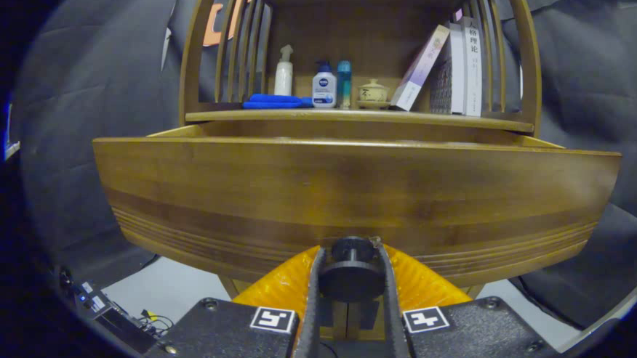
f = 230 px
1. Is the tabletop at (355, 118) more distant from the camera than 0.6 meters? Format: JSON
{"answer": false}
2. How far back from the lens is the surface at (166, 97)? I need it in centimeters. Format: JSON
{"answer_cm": 92.5}
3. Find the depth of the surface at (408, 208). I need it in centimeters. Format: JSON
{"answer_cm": 13.7}
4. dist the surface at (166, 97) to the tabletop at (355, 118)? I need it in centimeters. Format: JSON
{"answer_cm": 111.8}
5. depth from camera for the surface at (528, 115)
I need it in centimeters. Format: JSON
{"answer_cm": 22.8}
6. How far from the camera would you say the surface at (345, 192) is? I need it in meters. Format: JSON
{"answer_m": 0.139}
